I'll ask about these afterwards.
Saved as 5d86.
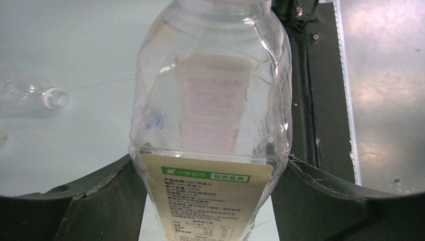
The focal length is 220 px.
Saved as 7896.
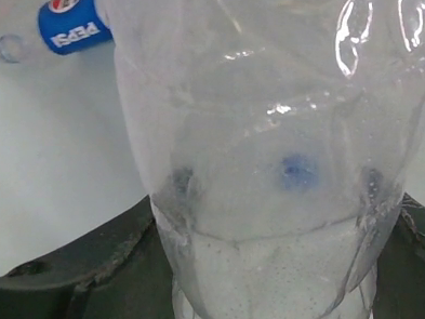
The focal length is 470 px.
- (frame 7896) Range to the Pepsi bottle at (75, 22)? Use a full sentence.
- The camera is separated from the Pepsi bottle at (75, 22) by 17.9in.
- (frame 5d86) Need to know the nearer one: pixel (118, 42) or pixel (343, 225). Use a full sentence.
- Of pixel (118, 42) and pixel (343, 225), the one in front from the camera's view is pixel (343, 225).
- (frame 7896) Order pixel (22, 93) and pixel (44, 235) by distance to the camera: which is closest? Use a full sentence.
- In the depth comparison of pixel (22, 93) and pixel (44, 235), the closer one is pixel (44, 235).
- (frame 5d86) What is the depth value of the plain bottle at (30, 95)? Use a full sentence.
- Along the camera's viewing axis, the plain bottle at (30, 95) is 14.3in out.
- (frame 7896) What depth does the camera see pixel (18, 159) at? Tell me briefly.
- By my estimate, pixel (18, 159) is 19.8in from the camera.
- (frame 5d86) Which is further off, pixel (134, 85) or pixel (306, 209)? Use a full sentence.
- Out of pixel (134, 85) and pixel (306, 209), the one further from the camera is pixel (134, 85).
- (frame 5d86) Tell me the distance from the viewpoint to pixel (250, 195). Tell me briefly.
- The camera is separated from pixel (250, 195) by 3.8in.
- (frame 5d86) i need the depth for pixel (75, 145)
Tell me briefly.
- The camera is separated from pixel (75, 145) by 13.9in.
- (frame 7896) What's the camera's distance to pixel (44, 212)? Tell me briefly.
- Pixel (44, 212) is at a depth of 18.0in.
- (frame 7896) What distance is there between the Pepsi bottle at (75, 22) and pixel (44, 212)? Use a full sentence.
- Measured point to point, the Pepsi bottle at (75, 22) and pixel (44, 212) are 7.0in apart.
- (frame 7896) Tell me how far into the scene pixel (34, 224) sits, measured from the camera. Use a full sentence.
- From where the picture was taken, pixel (34, 224) is about 18.1in away.
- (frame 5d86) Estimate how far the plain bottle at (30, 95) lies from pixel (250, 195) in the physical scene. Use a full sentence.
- The vector from pixel (250, 195) to the plain bottle at (30, 95) has a length of 16.9in.
